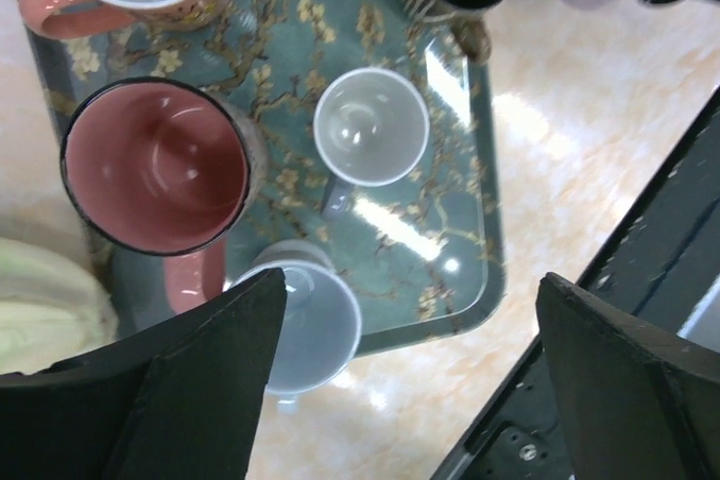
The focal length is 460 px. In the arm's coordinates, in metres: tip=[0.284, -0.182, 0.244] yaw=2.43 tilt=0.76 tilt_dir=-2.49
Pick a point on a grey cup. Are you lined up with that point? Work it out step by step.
Grey cup: pixel (372, 126)
Spot straight below the gripper: (353, 213)
Gap right in the image ~ 0.012 m
Gap up in the image ~ 0.064 m
Image right, in the arm's axes = (cos(yaw), sin(yaw)) = (cos(2.43), sin(2.43)) = (-0.757, 0.653)
Image up, in the arm's axes = (-sin(yaw), cos(yaw)) = (-0.653, -0.757)
Move = gap right * image right + gap up * image up = 0.012 * (-0.757, 0.653) + 0.064 * (-0.653, -0.757) = (-0.051, -0.041) m
Goal = tip + move = (0.284, -0.182) + (-0.051, -0.041) = (0.233, -0.223) m
Length of the move = sqrt((-0.051)**2 + (-0.041)**2) = 0.065 m
Lined up (within 0.02 m)? 0.065 >= 0.02, so no
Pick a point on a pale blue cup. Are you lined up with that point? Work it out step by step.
Pale blue cup: pixel (315, 327)
Spot straight below the gripper: (353, 213)
Gap right in the image ~ -0.031 m
Gap up in the image ~ -0.073 m
Image right, in the arm's axes = (cos(yaw), sin(yaw)) = (cos(2.43), sin(2.43)) = (-0.757, 0.653)
Image up, in the arm's axes = (-sin(yaw), cos(yaw)) = (-0.653, -0.757)
Move = gap right * image right + gap up * image up = -0.031 * (-0.757, 0.653) + (-0.073) * (-0.653, -0.757) = (0.071, 0.035) m
Goal = tip + move = (0.284, -0.182) + (0.071, 0.035) = (0.355, -0.147) m
Length of the move = sqrt(0.071**2 + 0.035**2) = 0.079 m
Lined up (within 0.02 m)? 0.079 >= 0.02, so no
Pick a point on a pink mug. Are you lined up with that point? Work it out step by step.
Pink mug: pixel (156, 167)
Spot straight below the gripper: (353, 213)
Gap right in the image ~ -0.139 m
Gap up in the image ~ 0.036 m
Image right, in the arm's axes = (cos(yaw), sin(yaw)) = (cos(2.43), sin(2.43)) = (-0.757, 0.653)
Image up, in the arm's axes = (-sin(yaw), cos(yaw)) = (-0.653, -0.757)
Move = gap right * image right + gap up * image up = -0.139 * (-0.757, 0.653) + 0.036 * (-0.653, -0.757) = (0.082, -0.118) m
Goal = tip + move = (0.284, -0.182) + (0.082, -0.118) = (0.366, -0.300) m
Length of the move = sqrt(0.082**2 + (-0.118)**2) = 0.144 m
Lined up (within 0.02 m)? 0.144 >= 0.02, so no
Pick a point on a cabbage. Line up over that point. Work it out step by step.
Cabbage: pixel (13, 305)
Spot straight below the gripper: (353, 213)
Gap right in the image ~ -0.200 m
Gap up in the image ~ -0.042 m
Image right, in the arm's axes = (cos(yaw), sin(yaw)) = (cos(2.43), sin(2.43)) = (-0.757, 0.653)
Image up, in the arm's axes = (-sin(yaw), cos(yaw)) = (-0.653, -0.757)
Move = gap right * image right + gap up * image up = -0.200 * (-0.757, 0.653) + (-0.042) * (-0.653, -0.757) = (0.179, -0.099) m
Goal = tip + move = (0.284, -0.182) + (0.179, -0.099) = (0.463, -0.281) m
Length of the move = sqrt(0.179**2 + (-0.099)**2) = 0.205 m
Lined up before moving (within 0.02 m)? 0.205 >= 0.02, so no
